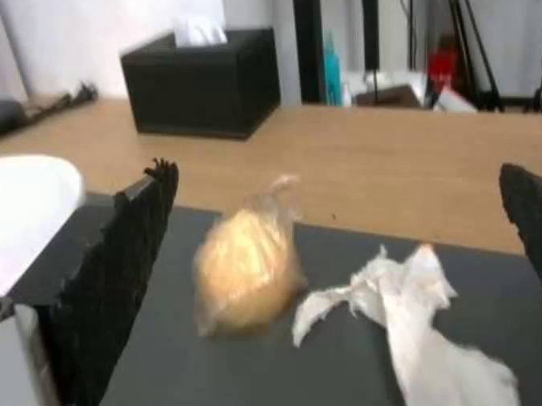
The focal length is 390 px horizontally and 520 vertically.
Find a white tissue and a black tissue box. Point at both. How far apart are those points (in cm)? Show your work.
White tissue: pixel (194, 30), depth ≈ 57.3 cm
Black tissue box: pixel (197, 90), depth ≈ 53.5 cm
Difference in the image plane ≈ 7.4 cm
Depth difference = 57.3 - 53.5 = 3.8 cm
Straight-line distance = sqrt(difference in the image plane^2 + depth difference^2) = sqrt(7.4^2 + 3.8^2) = 8.3 cm
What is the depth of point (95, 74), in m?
0.768
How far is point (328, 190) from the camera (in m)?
0.418
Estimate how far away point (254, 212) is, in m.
0.299
